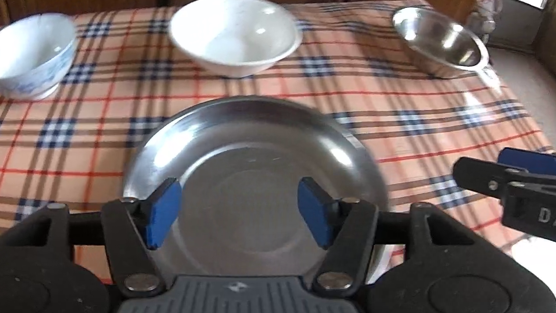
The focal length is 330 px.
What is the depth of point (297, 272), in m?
0.224
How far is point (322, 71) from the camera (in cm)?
41.2
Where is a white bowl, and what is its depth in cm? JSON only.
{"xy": [235, 36], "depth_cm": 43.4}
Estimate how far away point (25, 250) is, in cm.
6.3
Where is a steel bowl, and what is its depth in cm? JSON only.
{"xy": [438, 44], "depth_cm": 47.3}
